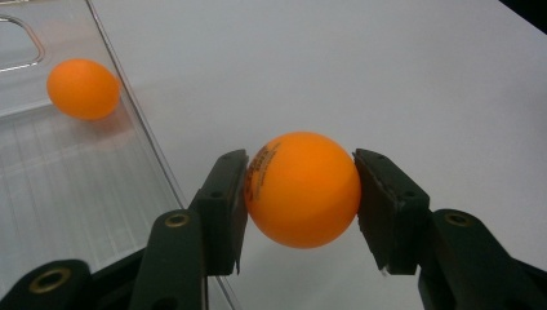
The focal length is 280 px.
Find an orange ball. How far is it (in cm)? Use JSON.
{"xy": [303, 190], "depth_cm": 7.1}
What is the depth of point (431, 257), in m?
0.066
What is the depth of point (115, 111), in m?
0.210
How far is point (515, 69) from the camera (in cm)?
34.6
